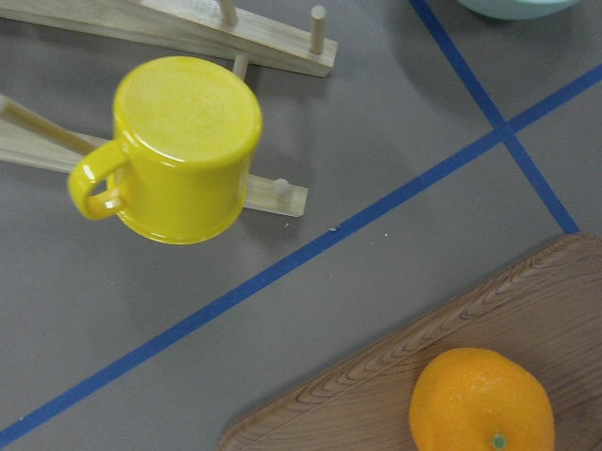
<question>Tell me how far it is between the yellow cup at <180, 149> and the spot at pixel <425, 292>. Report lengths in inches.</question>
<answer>about 7.4 in</answer>
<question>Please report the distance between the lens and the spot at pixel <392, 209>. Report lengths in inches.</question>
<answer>about 11.7 in</answer>
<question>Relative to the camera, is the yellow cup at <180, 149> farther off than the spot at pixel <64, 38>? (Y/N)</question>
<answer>N</answer>
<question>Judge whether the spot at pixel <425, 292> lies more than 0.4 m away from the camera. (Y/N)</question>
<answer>N</answer>
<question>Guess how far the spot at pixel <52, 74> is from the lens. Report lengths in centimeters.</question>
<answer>about 30.7 cm</answer>
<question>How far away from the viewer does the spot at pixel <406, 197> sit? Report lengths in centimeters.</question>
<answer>about 29.8 cm</answer>
